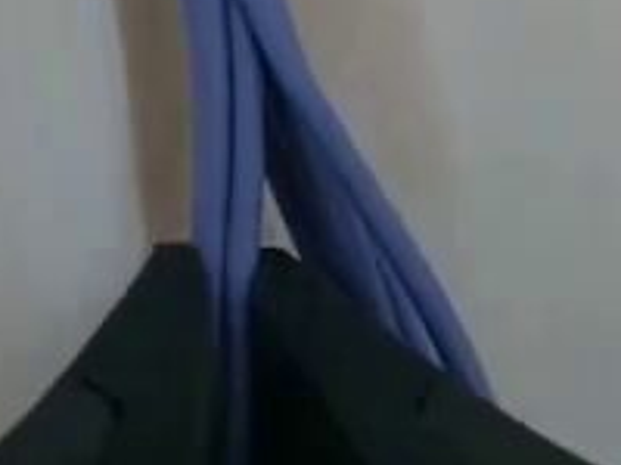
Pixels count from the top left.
(1) In three-dimensional space, how far apart are the point at (324, 184) and the point at (23, 255)?
A. 8.5 centimeters
B. 4.2 centimeters
Solution: B
(2) Between the point at (141, 296) and the point at (433, 51), which is at greater depth?
A. the point at (433, 51)
B. the point at (141, 296)
Solution: A
(3) Please give distance of the point at (41, 131) from the point at (433, 51).
A. 1.4 centimeters
B. 2.8 centimeters
C. 5.7 centimeters
Solution: C
(4) So how far is the point at (125, 26) from the point at (141, 296)?
A. 11.5 centimeters
B. 5.7 centimeters
Solution: B
(5) For this image, determine the depth of the point at (20, 289).
A. 12.8 centimeters
B. 6.7 centimeters
Solution: A
